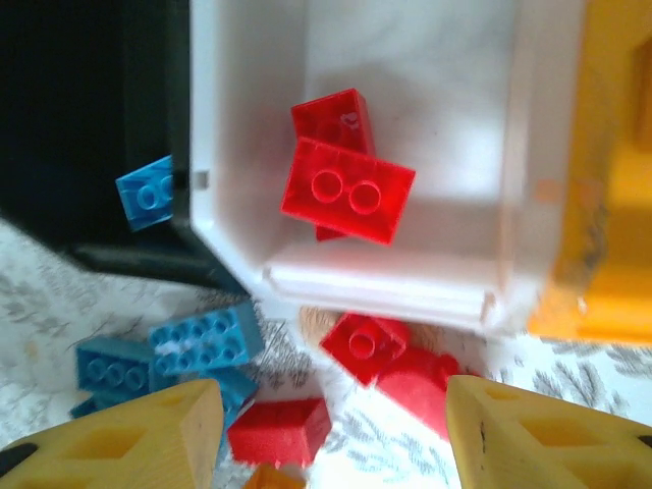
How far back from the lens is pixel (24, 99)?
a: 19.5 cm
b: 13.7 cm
a
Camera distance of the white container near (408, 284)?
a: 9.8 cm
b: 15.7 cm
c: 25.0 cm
b
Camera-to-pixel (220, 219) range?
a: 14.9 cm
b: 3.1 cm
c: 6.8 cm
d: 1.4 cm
a
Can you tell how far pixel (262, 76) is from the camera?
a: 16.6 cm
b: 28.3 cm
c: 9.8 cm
a
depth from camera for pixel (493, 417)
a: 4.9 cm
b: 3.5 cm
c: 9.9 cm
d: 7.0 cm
d
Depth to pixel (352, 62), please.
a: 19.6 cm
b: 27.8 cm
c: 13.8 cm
a
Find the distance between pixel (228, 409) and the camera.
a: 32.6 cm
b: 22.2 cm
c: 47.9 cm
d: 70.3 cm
b
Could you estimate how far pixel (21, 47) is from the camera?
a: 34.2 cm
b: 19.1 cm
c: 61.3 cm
b
